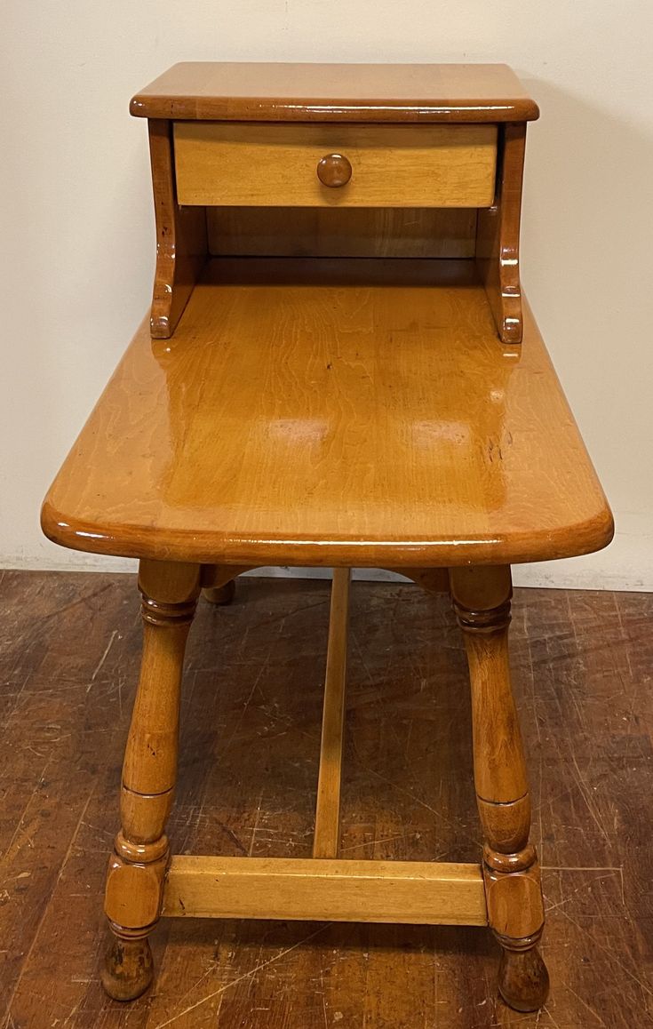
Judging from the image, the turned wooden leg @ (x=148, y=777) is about 1.3 feet long.
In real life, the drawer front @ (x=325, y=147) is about 1.0 feet long.
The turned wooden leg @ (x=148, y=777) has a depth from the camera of 5.0 feet.
